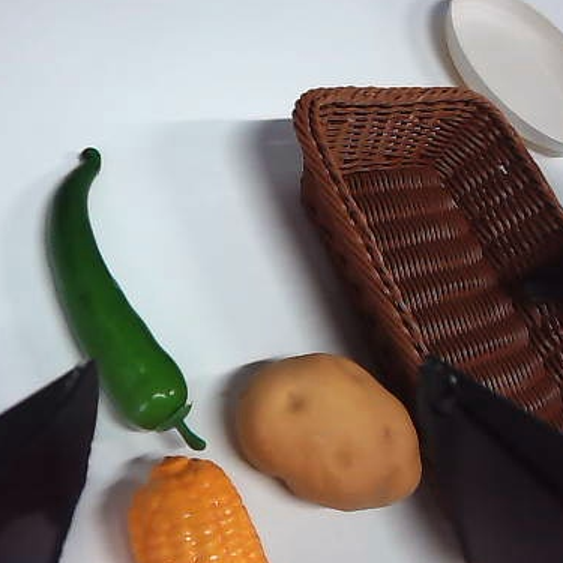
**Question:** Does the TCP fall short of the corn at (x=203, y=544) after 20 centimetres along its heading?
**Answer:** no

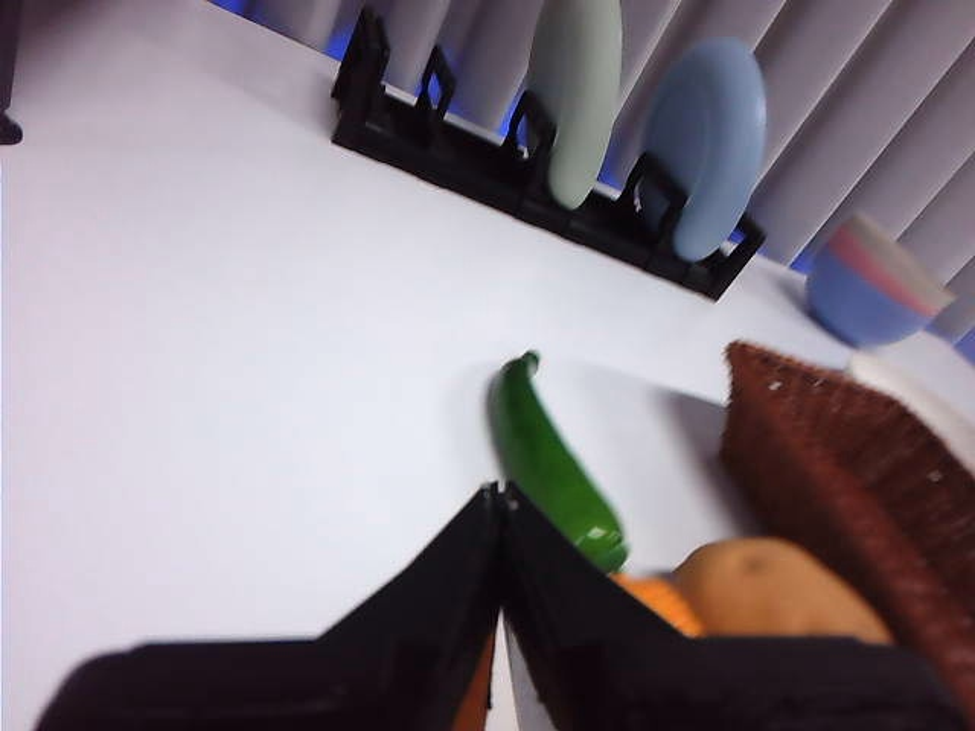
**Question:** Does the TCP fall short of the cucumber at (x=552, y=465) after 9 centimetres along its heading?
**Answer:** yes

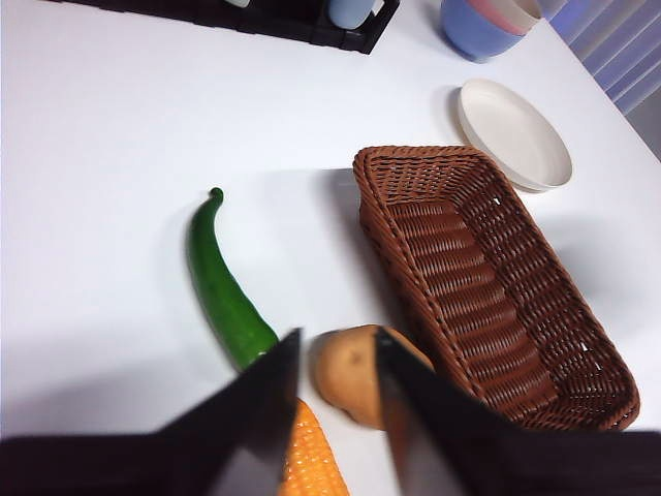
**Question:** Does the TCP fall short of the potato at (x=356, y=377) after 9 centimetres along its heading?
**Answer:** yes

